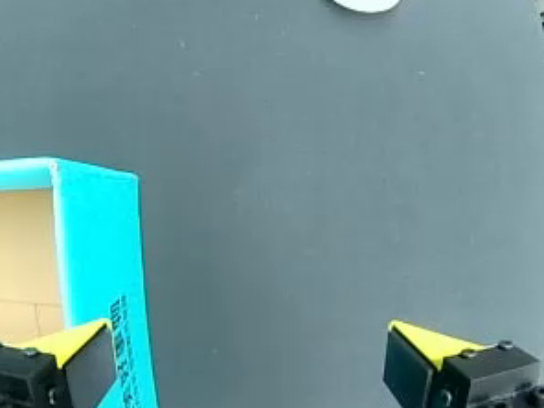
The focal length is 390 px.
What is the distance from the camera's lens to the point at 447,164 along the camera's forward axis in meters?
0.325

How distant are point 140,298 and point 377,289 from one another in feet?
0.654

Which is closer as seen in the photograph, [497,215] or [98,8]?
[98,8]

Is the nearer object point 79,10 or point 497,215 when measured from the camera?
point 79,10

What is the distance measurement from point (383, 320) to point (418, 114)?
0.185m

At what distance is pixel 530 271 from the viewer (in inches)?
13.31

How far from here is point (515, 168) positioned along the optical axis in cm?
33.1

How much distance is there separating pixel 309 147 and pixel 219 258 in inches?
4.58

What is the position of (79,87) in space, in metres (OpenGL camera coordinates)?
(-0.167, 0.101, -0.299)

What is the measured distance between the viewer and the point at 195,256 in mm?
312

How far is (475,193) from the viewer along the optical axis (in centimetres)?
32.9

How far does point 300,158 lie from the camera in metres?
0.315

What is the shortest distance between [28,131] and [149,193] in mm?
132

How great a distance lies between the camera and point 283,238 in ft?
1.039

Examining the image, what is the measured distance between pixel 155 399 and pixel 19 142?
0.864 feet

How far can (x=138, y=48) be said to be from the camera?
0.987 ft

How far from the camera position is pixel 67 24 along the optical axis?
0.295 metres

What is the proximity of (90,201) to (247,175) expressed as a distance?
140 millimetres

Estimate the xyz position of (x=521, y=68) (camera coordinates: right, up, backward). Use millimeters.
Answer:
(263, 138, -328)

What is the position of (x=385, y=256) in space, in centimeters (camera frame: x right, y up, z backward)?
(9.8, -4.5, -32.4)
